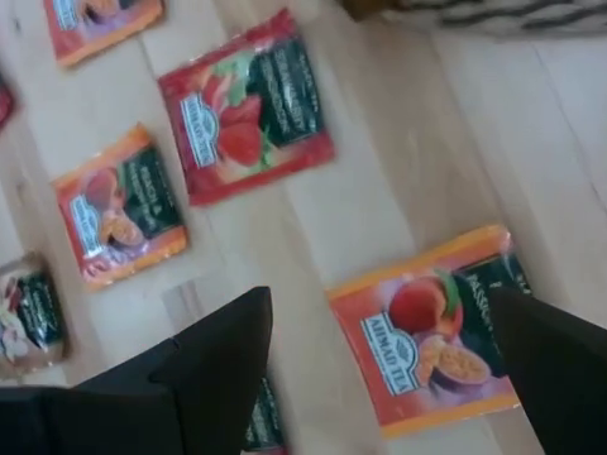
Operator: Estimate how far from the lens the orange sachet near x=434, y=331 is. Reply in plain English.
Robot: 0.154 m.
Operator: Distance of pixel x=328, y=250 from the lens? Reply in plain English.
Robot: It's about 0.173 m away.
Operator: Is pixel x=144, y=377 located more distant from the camera compared to pixel x=176, y=273?
Robot: Nope.
Operator: depth check: pixel x=538, y=329 vs pixel x=245, y=151, which is farther
Reply in plain English.
Robot: Looks like pixel x=245, y=151.
Operator: Identify the one closer to the camera: pixel x=261, y=178 or pixel x=469, y=19. Reply in plain English.
Robot: Closer: pixel x=469, y=19
Operator: dist pixel x=144, y=377 to the orange sachet near x=434, y=331? Reply in plain English.
Robot: Somewhere around 0.118 m.
Operator: I'm wondering how far pixel x=261, y=178 is from pixel x=538, y=329. Reply in plain English.
Robot: Roughly 0.131 m.
